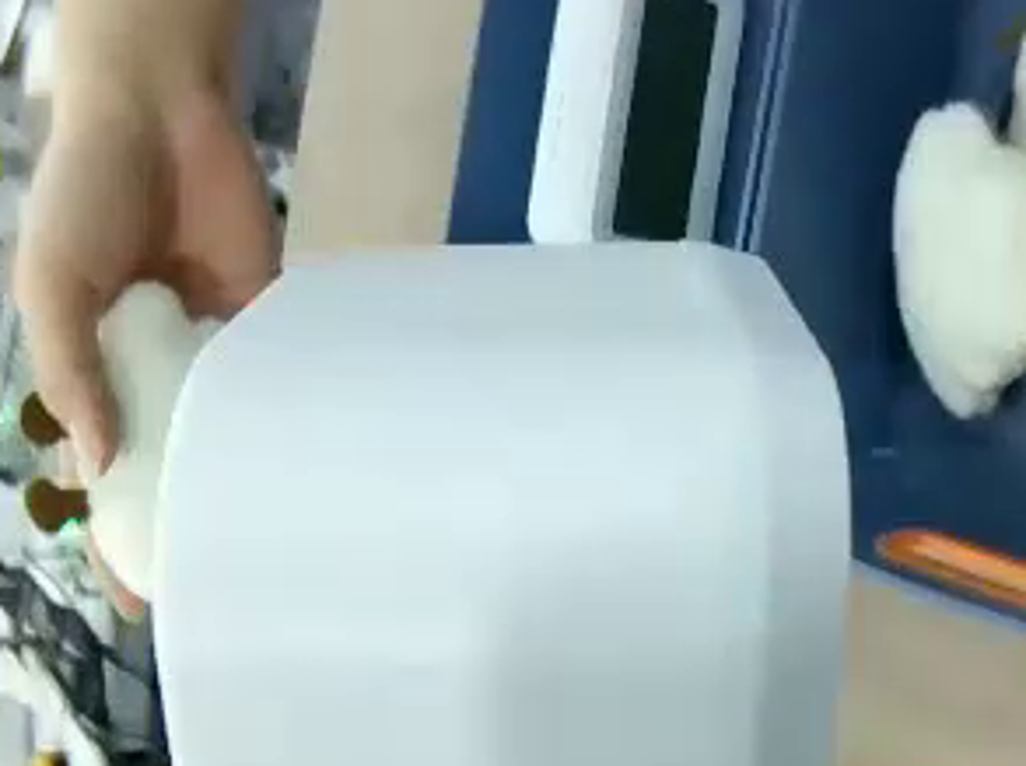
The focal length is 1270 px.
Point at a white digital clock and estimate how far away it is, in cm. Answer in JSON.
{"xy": [632, 141], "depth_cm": 51.5}
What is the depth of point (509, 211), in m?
0.586
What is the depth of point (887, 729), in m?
0.500
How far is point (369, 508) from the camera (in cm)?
7.9
